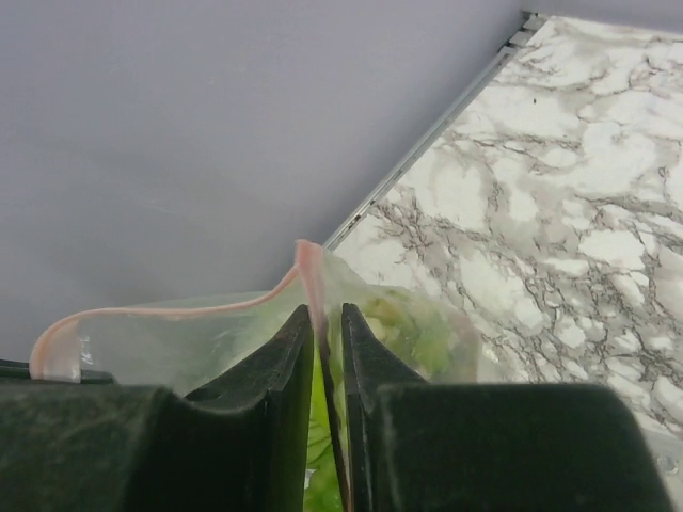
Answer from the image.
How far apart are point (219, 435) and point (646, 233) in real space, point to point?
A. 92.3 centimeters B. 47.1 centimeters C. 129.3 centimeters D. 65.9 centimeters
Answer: B
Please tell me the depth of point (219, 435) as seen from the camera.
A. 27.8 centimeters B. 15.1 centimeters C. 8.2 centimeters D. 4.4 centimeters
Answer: D
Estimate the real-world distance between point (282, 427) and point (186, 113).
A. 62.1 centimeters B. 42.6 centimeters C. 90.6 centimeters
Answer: B
